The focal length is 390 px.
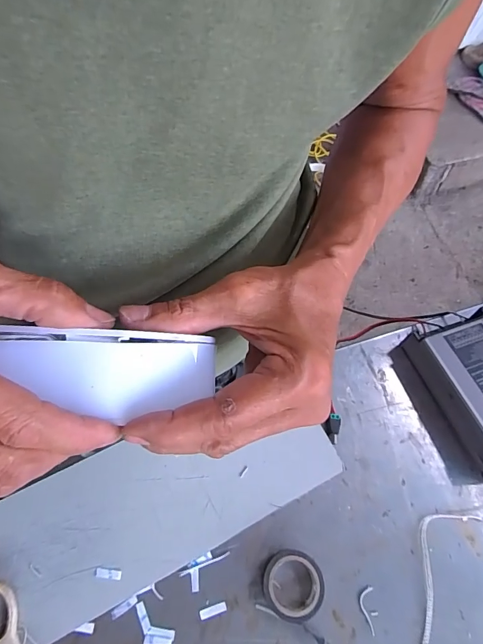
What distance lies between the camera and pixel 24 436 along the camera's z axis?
156mm

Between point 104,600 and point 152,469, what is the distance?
0.122m

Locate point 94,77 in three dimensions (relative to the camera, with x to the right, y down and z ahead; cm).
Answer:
(-5.8, -9.7, 15.4)

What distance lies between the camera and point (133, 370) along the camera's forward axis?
19.4 centimetres

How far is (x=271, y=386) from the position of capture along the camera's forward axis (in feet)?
0.592

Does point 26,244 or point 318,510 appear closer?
point 26,244

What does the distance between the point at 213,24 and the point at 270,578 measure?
426mm

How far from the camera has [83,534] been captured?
1.290ft

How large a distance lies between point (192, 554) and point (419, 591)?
226 mm

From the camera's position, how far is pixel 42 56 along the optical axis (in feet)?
0.470

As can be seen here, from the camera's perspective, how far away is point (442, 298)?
1449mm

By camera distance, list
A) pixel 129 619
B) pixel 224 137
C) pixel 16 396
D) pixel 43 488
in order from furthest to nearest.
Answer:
1. pixel 43 488
2. pixel 129 619
3. pixel 224 137
4. pixel 16 396

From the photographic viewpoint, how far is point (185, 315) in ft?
0.663

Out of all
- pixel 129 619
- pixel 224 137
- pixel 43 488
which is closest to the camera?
pixel 224 137

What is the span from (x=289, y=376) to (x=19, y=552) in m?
0.370

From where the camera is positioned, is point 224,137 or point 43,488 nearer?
point 224,137

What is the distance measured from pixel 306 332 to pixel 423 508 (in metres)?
0.340

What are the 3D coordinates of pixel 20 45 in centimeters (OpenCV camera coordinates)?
(-8.0, -10.0, 13.9)

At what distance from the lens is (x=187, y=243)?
247mm

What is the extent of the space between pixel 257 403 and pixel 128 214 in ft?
0.425

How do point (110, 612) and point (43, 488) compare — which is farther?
point (43, 488)

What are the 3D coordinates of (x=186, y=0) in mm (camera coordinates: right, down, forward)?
(-20, -117, 143)

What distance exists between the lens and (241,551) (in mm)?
399
